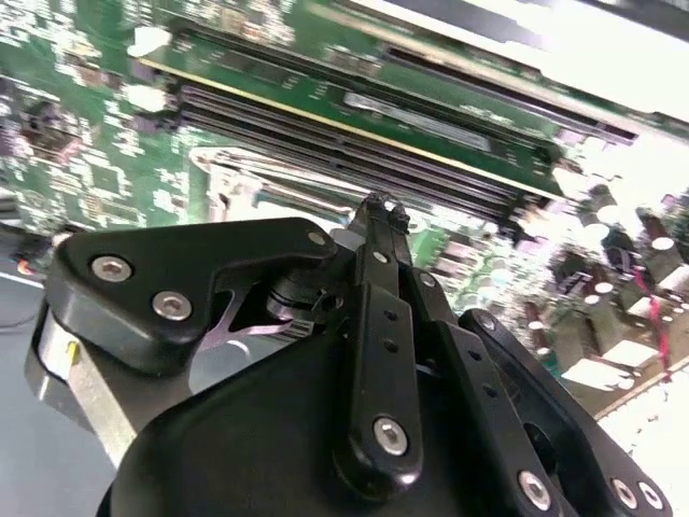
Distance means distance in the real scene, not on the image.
distance from the point at (675, 367) to the point at (529, 347) is roughly seven centimetres
Along the camera's viewing axis, the point at (666, 237) is sixteen centimetres out.
From the look of it, the point at (675, 367) is seventeen centimetres from the camera.
Seen from the camera, the point at (128, 21) lies at a depth of fifteen centimetres.
